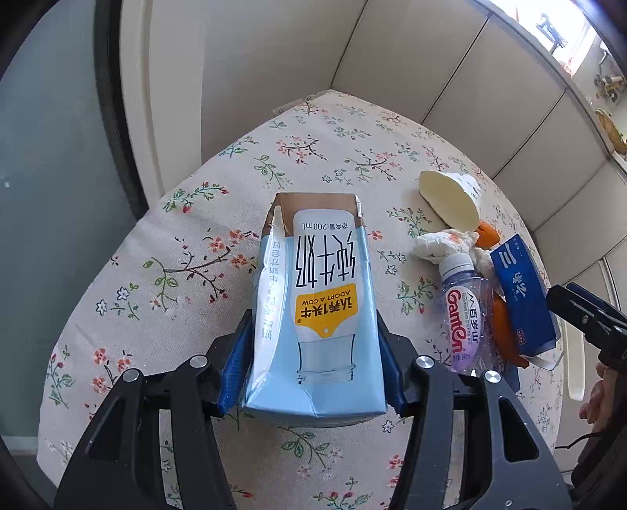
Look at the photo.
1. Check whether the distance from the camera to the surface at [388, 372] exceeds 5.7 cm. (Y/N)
Y
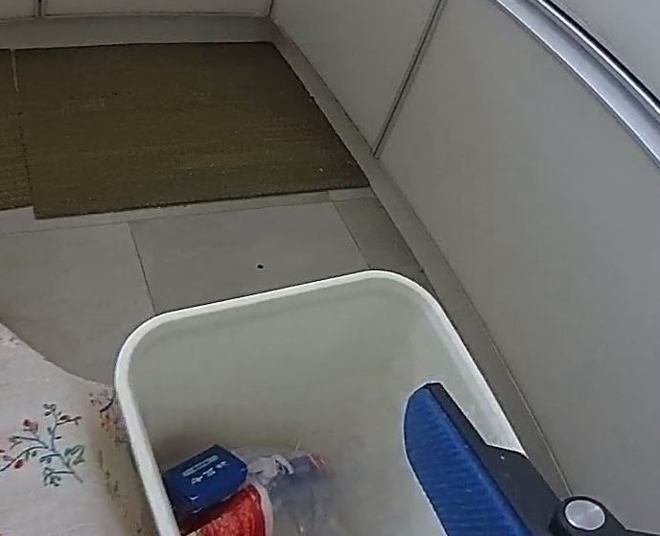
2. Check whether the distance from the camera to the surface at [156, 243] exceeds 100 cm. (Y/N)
N
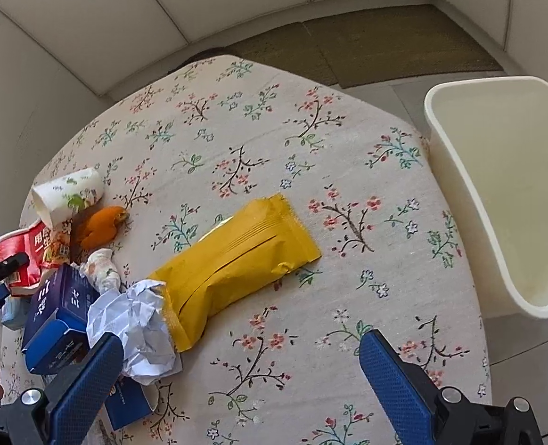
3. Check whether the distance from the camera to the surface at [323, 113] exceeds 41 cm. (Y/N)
N
